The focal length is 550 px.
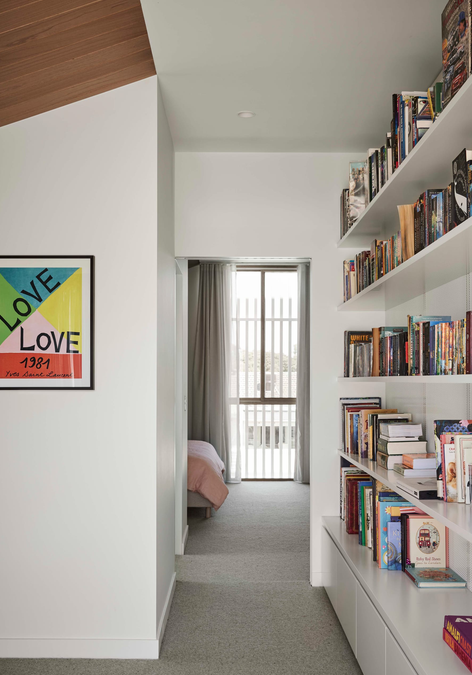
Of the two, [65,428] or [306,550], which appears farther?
[306,550]

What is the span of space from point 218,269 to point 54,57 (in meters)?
4.43

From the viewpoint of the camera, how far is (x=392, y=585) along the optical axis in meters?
2.20

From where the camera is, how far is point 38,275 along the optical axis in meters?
2.57

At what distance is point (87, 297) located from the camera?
258cm

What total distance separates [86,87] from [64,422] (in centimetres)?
154

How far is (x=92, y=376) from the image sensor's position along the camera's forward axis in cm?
257

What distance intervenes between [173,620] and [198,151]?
272 cm

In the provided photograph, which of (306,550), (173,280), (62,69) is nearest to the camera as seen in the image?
(62,69)

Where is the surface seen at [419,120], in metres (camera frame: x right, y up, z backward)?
(0.66, 0.78, -1.98)

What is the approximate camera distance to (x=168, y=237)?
313 centimetres

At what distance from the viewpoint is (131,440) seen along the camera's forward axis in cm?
256

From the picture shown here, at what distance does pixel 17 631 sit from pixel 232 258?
89.6 inches

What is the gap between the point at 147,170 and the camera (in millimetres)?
2619

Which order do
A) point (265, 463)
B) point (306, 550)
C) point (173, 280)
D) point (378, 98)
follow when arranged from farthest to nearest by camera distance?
point (265, 463), point (306, 550), point (173, 280), point (378, 98)

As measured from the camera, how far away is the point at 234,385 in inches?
259

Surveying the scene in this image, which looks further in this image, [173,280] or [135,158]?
[173,280]

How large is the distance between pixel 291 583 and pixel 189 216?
237 centimetres

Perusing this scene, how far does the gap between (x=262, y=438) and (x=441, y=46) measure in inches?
197

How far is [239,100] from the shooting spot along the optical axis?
278 cm

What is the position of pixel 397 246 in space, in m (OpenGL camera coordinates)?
(0.68, 0.38, -2.30)

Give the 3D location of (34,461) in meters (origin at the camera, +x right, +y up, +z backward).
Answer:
(-0.94, -0.58, -2.56)
